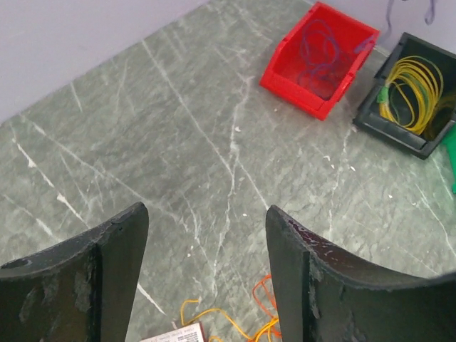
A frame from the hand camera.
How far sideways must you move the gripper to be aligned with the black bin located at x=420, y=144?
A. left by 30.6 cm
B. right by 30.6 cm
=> B
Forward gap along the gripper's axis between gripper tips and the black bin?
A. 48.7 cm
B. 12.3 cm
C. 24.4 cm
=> C
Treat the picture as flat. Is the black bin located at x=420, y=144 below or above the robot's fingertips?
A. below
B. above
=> B
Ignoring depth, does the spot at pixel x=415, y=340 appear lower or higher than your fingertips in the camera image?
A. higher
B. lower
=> B
